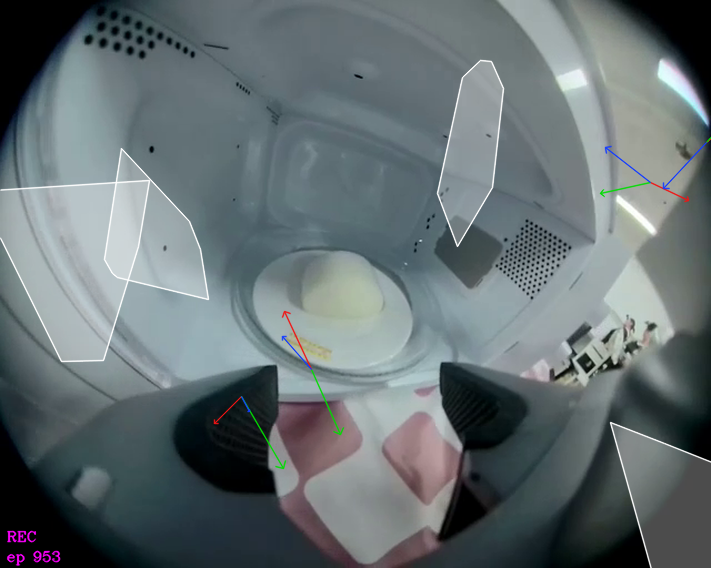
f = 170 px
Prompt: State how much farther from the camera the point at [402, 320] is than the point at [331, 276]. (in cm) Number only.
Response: 3.0

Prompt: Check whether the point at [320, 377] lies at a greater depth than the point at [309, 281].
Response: Nope.

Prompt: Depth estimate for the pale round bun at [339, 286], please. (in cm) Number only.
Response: 13.4

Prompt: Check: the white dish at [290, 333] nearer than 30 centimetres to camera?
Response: Yep.

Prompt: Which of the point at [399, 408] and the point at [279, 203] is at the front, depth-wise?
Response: point at [399, 408]

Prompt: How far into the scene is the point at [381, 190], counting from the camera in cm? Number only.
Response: 27.4

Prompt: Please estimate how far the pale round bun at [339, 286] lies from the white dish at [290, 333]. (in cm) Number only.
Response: 5.2

